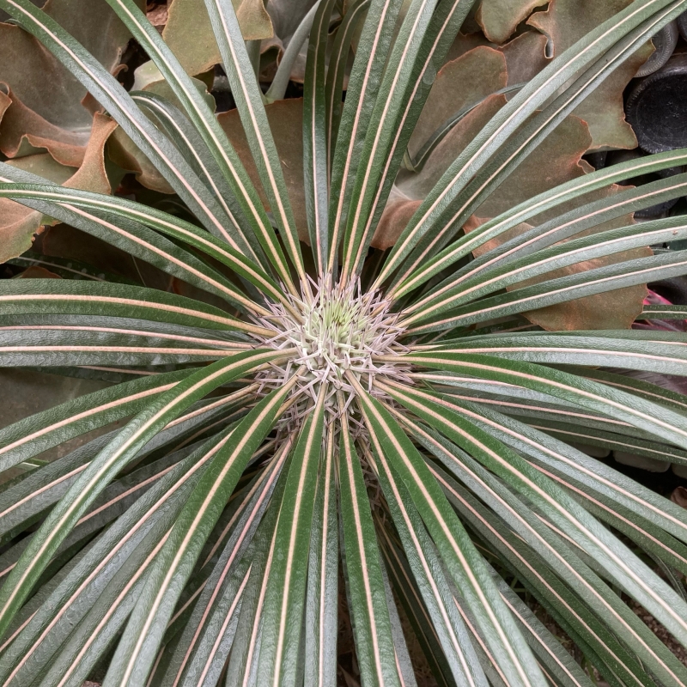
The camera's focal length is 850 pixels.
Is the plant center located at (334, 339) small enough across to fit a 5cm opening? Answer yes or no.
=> No.
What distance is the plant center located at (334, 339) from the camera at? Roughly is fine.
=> 55cm, roughly.
